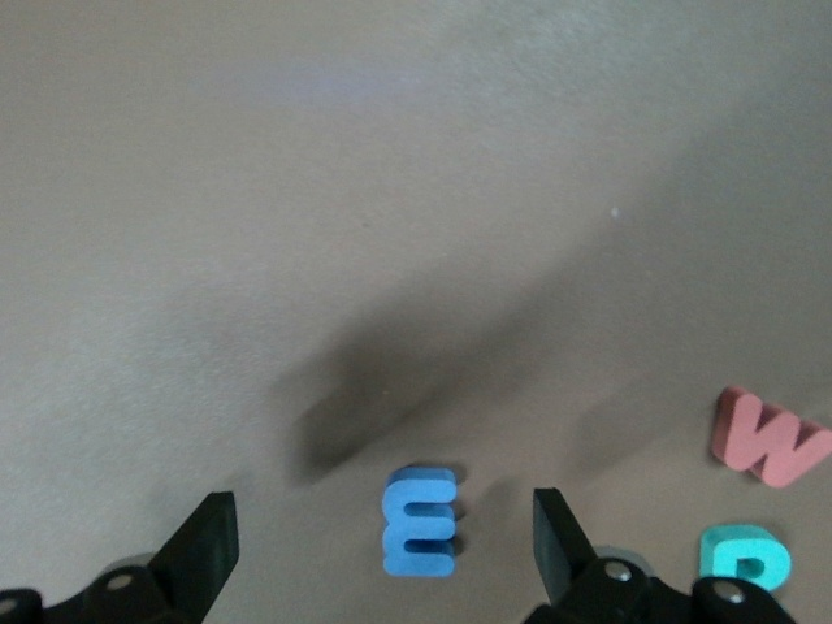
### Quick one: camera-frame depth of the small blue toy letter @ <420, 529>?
Approx. 166 mm

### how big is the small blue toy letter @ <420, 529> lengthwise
Approx. 37 mm

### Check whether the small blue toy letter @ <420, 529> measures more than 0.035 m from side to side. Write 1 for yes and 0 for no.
0

